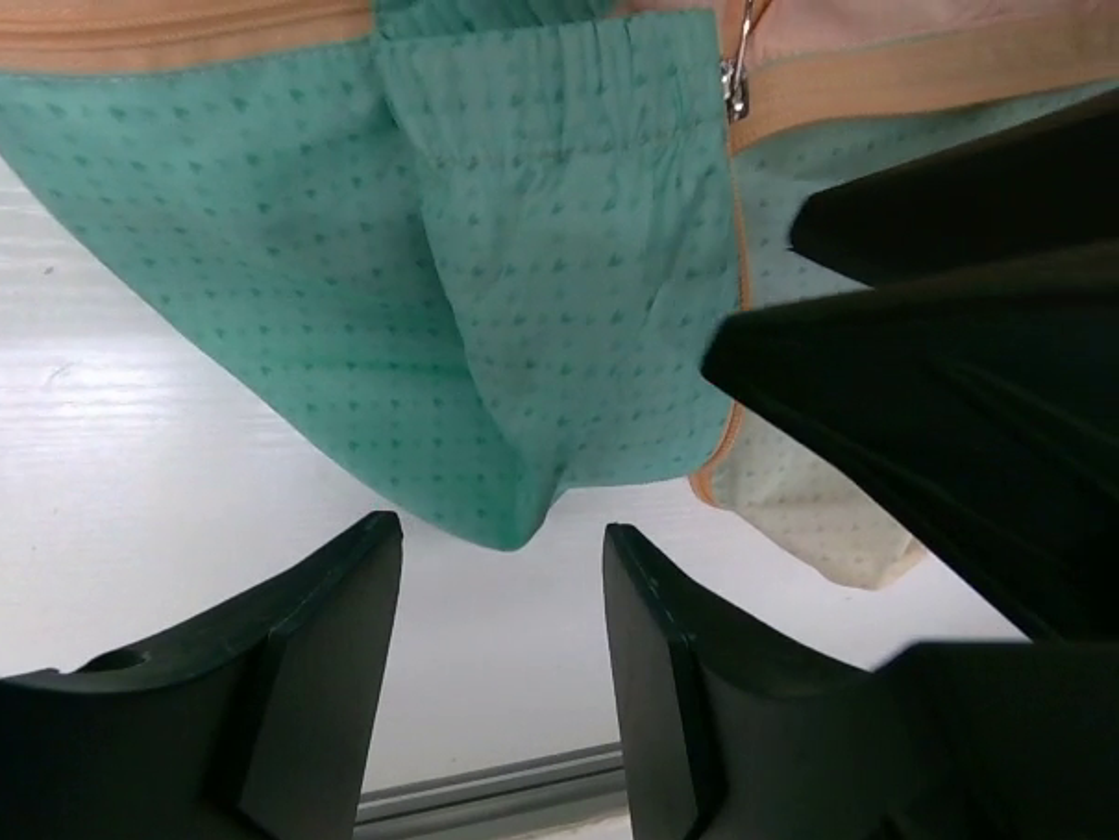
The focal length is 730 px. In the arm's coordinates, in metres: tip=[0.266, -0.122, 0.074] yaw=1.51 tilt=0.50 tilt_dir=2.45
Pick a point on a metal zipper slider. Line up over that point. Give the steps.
Metal zipper slider: at (735, 69)
Going straight down, the gripper lands at: (466, 469)
Error right in the image: about 0.069 m
Error up in the image: about 0.084 m
Image right, in the arm's axes = (cos(yaw), sin(yaw)) = (cos(1.51), sin(1.51)) = (0.061, 0.998)
Image up, in the arm's axes = (-sin(yaw), cos(yaw)) = (-0.998, 0.061)
Move = error right * image right + error up * image up = 0.069 * (0.061, 0.998) + 0.084 * (-0.998, 0.061) = (-0.080, 0.074) m
Target = tip + move = (0.266, -0.122) + (-0.080, 0.074) = (0.186, -0.048) m
Distance to move = sqrt((-0.080)^2 + 0.074^2) = 0.109 m
Lined up before the move (within 0.02 m)? 0.109 >= 0.02, so no
